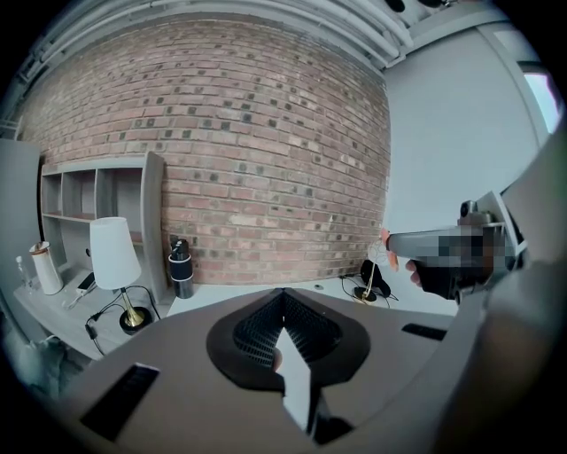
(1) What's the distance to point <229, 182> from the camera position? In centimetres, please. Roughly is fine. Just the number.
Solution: 53
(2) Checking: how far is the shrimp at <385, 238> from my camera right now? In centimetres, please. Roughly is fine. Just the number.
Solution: 14
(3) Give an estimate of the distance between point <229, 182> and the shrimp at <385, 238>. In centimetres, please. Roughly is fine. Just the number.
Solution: 56
